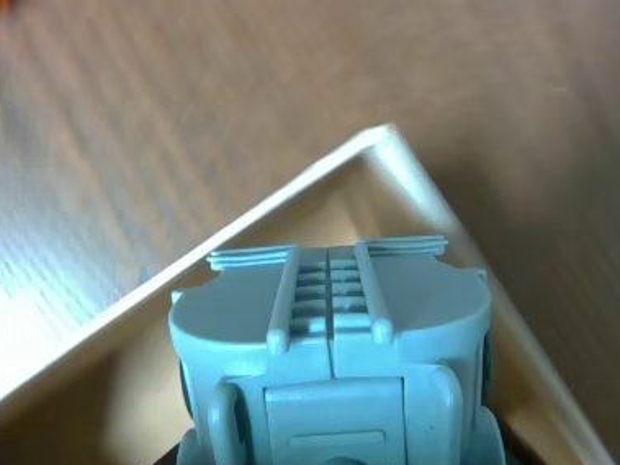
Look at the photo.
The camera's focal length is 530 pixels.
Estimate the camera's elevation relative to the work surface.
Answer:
approx. 0.222 m
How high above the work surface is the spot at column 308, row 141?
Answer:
approx. 0.000 m
